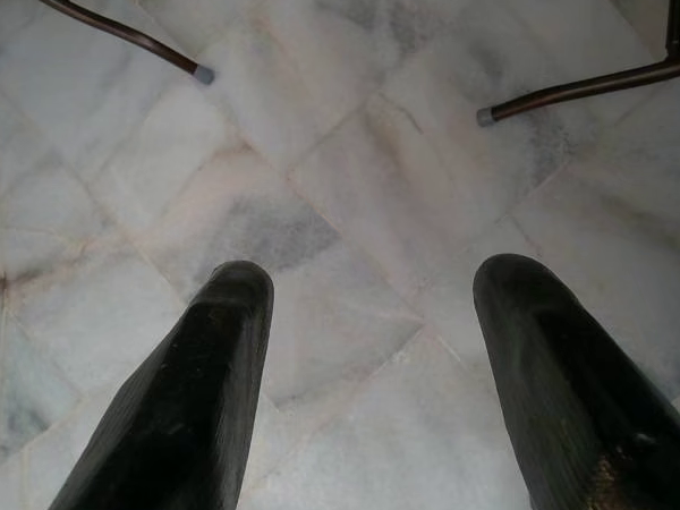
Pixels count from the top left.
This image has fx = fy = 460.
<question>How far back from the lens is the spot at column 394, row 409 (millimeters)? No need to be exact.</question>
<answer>640 mm.</answer>
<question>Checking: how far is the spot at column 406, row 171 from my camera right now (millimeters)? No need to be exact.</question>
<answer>687 mm.</answer>
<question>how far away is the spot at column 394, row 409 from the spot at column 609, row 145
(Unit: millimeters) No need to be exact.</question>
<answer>484 mm.</answer>
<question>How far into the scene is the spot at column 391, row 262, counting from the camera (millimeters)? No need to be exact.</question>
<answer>670 mm.</answer>
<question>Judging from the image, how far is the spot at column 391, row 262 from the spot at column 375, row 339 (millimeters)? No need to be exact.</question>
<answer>113 mm.</answer>
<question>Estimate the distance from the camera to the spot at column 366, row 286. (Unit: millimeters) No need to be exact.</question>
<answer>672 mm.</answer>
